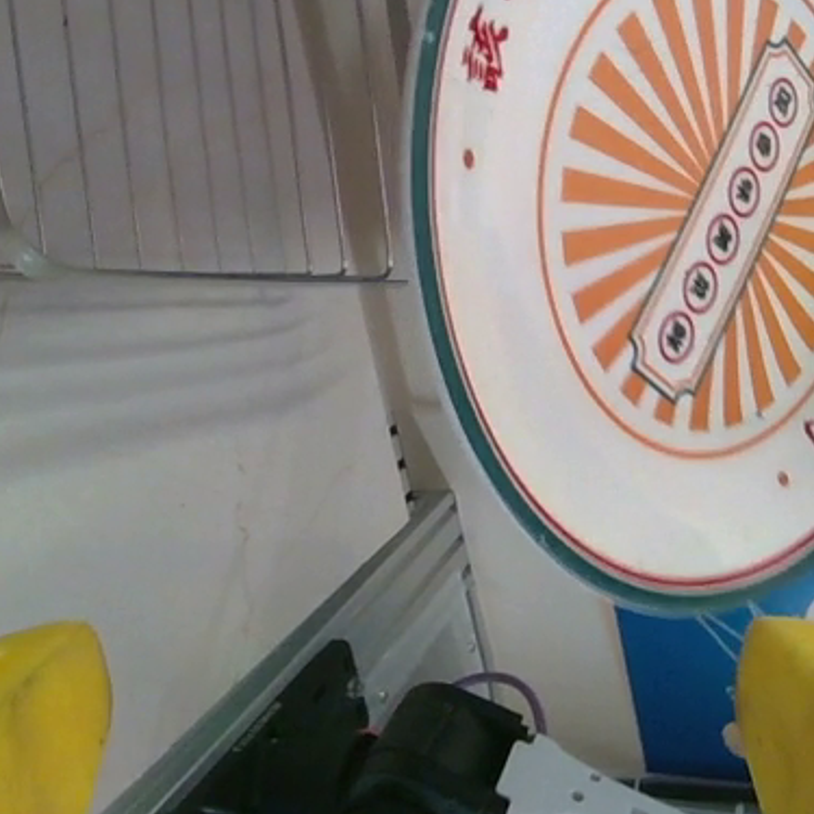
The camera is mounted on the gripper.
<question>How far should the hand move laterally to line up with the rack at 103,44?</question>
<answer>16.5 cm to the left</answer>
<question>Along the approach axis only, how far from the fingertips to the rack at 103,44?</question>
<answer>40.2 cm</answer>
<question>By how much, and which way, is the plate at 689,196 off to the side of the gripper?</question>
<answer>5.9 cm to the right</answer>
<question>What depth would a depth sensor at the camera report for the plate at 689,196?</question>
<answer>18.7 cm</answer>
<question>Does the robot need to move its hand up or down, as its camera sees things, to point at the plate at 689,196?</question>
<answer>up</answer>
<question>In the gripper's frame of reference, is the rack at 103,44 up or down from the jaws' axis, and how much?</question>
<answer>2.1 cm up</answer>
